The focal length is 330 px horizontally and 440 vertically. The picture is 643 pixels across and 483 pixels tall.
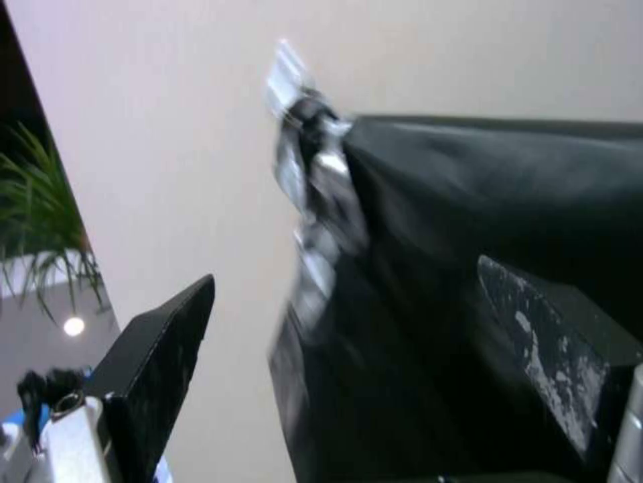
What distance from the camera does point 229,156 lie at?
1.039 feet

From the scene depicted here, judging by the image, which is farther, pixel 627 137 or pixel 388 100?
pixel 388 100

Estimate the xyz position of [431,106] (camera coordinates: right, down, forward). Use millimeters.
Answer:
(61, -56, 181)

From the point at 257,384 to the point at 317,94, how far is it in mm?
233

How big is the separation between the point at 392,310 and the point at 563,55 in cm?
11.7

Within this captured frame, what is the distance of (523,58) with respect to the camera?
0.150m

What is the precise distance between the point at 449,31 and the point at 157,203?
40.8cm

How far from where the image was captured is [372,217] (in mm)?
178

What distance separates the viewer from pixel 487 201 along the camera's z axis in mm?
136

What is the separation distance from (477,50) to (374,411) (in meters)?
0.155

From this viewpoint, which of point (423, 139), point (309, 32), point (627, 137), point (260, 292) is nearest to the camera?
point (627, 137)

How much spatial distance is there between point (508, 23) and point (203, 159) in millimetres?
292

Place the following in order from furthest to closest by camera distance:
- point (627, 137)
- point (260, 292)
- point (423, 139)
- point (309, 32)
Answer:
point (260, 292) > point (309, 32) > point (423, 139) > point (627, 137)

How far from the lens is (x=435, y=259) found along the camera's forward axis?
0.512 ft

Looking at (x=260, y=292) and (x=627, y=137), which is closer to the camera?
(x=627, y=137)

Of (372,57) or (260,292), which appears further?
(260,292)

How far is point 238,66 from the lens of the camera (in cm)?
28.8

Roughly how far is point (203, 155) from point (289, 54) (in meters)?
0.149

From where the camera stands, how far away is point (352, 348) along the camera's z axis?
0.645ft

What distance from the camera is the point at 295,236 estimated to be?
0.271m

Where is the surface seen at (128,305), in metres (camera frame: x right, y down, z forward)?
(-0.353, 0.086, 0.593)

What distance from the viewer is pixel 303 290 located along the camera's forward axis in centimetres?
21.9

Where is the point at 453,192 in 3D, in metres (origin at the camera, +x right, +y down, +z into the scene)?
(0.059, -0.017, 0.145)
